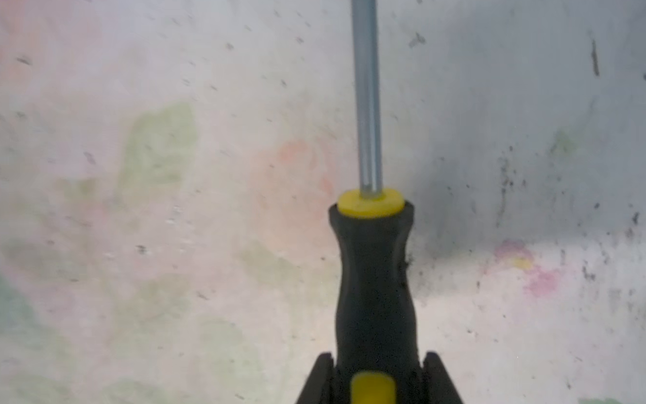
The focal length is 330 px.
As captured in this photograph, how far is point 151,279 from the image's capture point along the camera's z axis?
0.164 metres

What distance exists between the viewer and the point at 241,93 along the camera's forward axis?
0.133 meters

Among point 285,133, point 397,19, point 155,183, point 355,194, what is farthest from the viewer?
point 155,183

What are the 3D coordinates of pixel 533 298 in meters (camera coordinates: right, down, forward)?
(0.083, 0.035, 0.120)

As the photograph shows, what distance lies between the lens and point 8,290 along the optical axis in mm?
190

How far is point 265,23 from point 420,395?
4.84 inches

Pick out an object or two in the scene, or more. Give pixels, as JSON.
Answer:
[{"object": "single screwdriver", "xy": [372, 276]}]

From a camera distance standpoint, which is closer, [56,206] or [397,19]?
[397,19]

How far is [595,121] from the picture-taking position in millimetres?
101

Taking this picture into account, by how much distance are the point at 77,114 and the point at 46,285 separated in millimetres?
81

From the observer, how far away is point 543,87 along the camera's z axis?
0.103m

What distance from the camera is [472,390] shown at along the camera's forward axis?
0.135 metres

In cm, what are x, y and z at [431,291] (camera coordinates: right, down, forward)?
(4.5, 3.4, 13.1)

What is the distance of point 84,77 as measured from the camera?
151 millimetres

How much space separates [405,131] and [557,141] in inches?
2.15

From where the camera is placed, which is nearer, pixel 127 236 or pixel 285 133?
pixel 285 133

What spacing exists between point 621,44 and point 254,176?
0.141 m

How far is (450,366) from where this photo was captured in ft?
0.444
